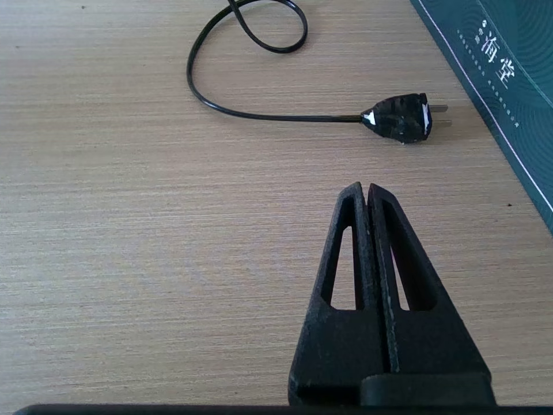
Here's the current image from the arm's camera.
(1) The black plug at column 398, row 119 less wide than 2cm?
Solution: no
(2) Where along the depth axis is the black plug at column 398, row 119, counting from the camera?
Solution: The depth is 25.5cm.
